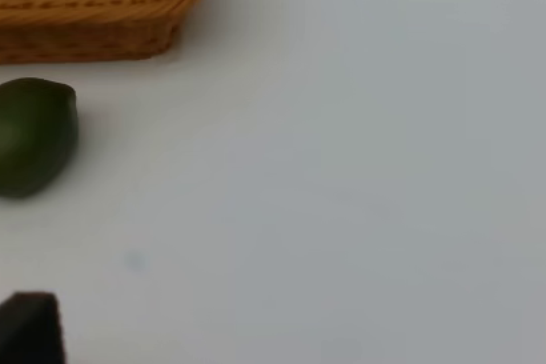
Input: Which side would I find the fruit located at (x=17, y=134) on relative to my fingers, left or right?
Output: left
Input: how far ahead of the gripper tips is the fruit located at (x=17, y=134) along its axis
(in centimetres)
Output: around 31.0 cm
